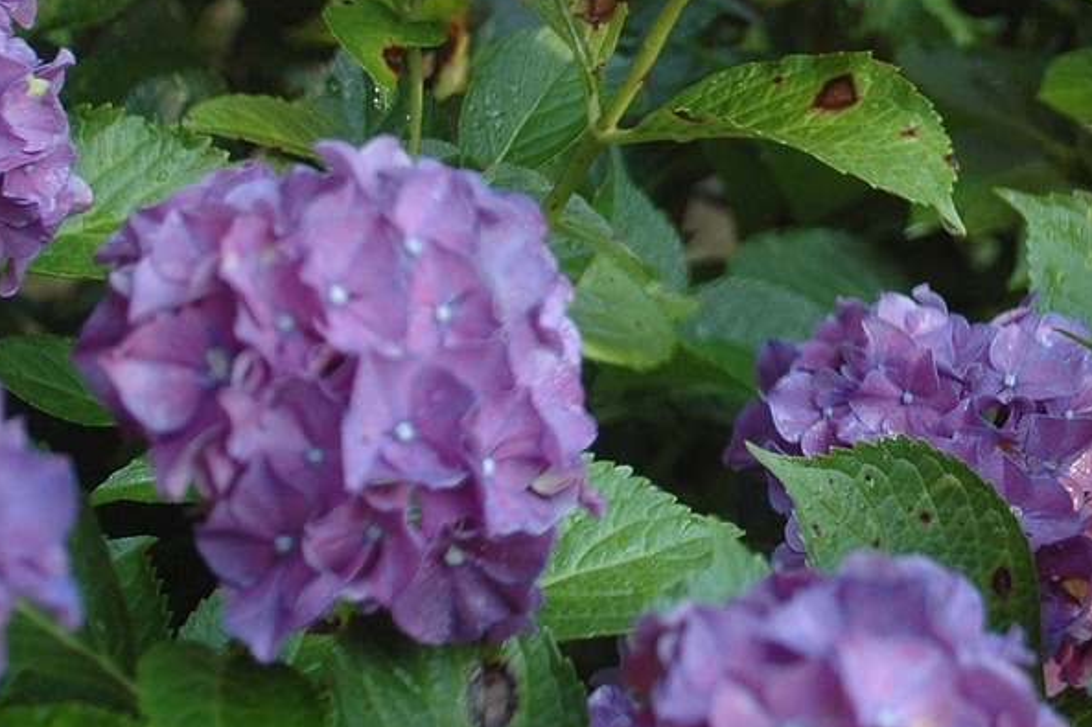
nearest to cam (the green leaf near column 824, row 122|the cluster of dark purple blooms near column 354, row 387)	The cluster of dark purple blooms.
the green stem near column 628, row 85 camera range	41.7 inches.
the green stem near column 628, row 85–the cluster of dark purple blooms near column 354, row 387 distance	10.9 inches.
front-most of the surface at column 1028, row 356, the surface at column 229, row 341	The surface at column 229, row 341.
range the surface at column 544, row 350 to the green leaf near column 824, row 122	8.8 inches.
